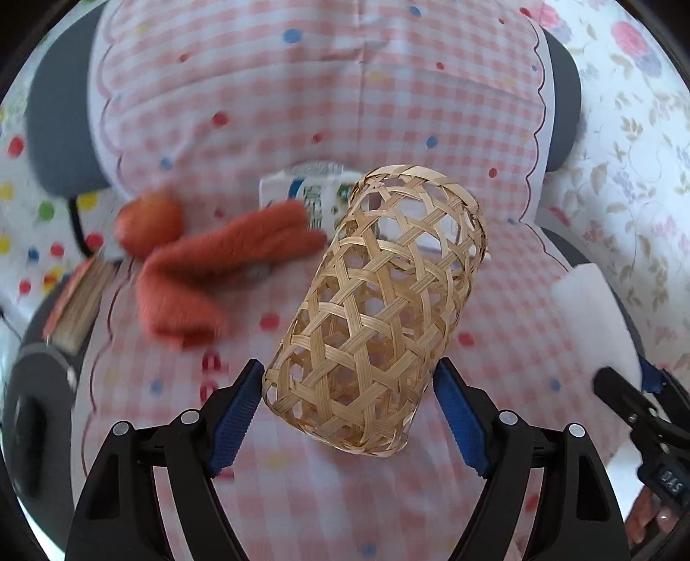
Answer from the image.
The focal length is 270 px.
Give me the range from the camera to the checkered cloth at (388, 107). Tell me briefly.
It's roughly 21.3 cm from the lens.
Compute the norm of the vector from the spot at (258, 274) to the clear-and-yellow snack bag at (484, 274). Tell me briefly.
I can't tell, because I don't see any clear-and-yellow snack bag.
